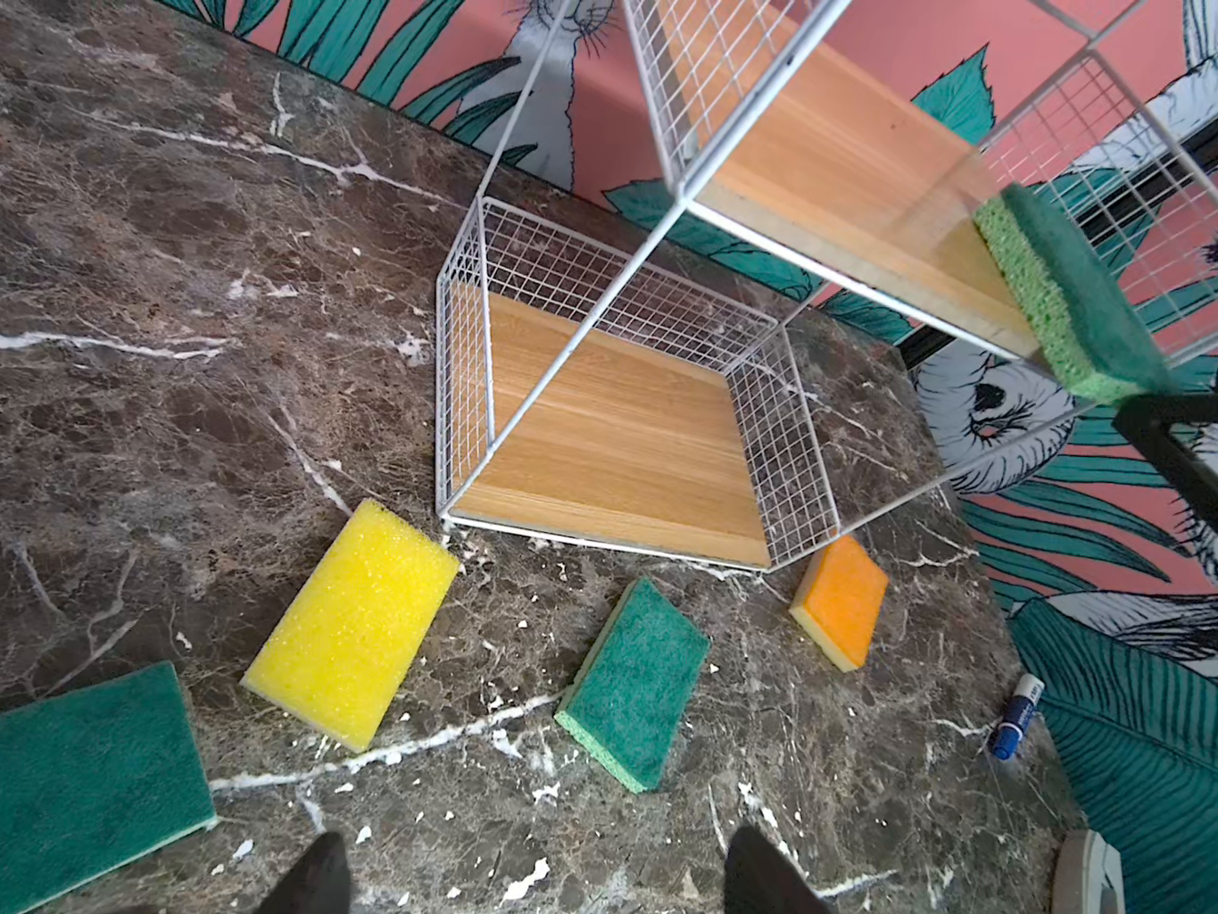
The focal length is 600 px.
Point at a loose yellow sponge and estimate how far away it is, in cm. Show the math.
Position in the image: (351, 626)
Edge pixels: (301, 718), (412, 527)
Apparent span = √((412 - 301)² + (718 - 527)²) = 221 px
Real span ≈ 11.5 cm
Depth = focal length · real span / apparent span = 600 · 11.5 / 221 = 31.2 cm
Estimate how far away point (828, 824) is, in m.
0.447
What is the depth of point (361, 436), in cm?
39.3
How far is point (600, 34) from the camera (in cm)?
53.7
